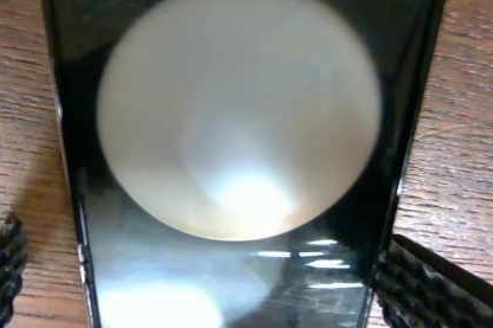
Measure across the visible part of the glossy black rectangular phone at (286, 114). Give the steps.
True size: about 7.8 cm
Edges: (59, 114), (416, 114)
Size in the image = 416 - 59 = 357 px
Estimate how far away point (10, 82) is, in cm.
8.3
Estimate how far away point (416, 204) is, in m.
0.093
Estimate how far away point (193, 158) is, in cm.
8.2
